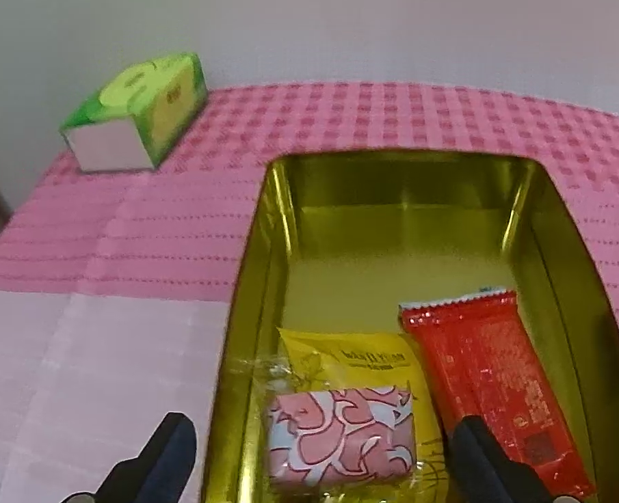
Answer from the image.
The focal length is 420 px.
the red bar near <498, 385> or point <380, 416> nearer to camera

Point <380, 416> is closer to the camera.

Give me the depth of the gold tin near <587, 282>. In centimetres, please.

17.8 cm from the camera.

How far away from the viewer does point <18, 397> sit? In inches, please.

Maybe 8.4 in.

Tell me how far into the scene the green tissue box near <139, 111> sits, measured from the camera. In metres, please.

The camera is 0.324 m from the green tissue box near <139, 111>.

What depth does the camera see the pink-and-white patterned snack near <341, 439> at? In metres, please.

The depth is 0.123 m.

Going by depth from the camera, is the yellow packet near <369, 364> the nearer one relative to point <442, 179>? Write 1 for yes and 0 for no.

1

